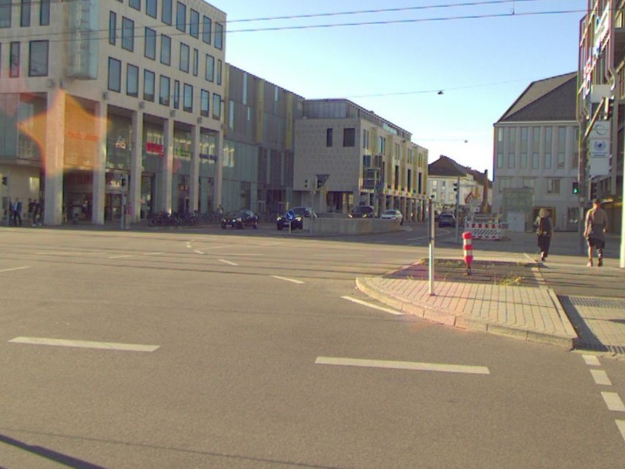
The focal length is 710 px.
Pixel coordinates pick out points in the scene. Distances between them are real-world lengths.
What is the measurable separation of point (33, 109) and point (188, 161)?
62.0 feet

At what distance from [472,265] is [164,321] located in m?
9.27

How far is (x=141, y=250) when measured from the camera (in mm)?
16467

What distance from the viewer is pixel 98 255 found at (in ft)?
48.1

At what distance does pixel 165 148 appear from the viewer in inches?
2530

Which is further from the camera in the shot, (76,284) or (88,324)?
(76,284)

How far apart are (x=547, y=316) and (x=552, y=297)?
1.54m

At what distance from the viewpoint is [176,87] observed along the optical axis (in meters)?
65.7

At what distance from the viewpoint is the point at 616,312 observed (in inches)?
358

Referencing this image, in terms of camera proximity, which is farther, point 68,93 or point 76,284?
point 68,93

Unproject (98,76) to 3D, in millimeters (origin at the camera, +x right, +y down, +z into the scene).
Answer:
(-16709, -11768, 54250)

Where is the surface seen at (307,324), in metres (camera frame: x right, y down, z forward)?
(-0.07, 0.92, 7.70)

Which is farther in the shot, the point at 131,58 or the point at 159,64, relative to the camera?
the point at 159,64

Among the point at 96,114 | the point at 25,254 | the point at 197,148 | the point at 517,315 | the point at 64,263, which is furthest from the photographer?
the point at 197,148

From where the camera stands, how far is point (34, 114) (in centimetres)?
5236

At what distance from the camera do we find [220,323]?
7.63m

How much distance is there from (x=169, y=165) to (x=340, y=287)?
207 feet

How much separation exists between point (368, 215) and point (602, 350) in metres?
47.8

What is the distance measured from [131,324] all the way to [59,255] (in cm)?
794

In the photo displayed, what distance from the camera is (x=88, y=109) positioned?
58340mm

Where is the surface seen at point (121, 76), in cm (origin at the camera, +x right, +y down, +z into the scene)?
(-1569, -1241, 5720)

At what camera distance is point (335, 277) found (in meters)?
11.5

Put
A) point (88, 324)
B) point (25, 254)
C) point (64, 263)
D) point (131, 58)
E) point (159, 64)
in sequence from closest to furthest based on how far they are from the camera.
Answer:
point (88, 324) < point (64, 263) < point (25, 254) < point (131, 58) < point (159, 64)
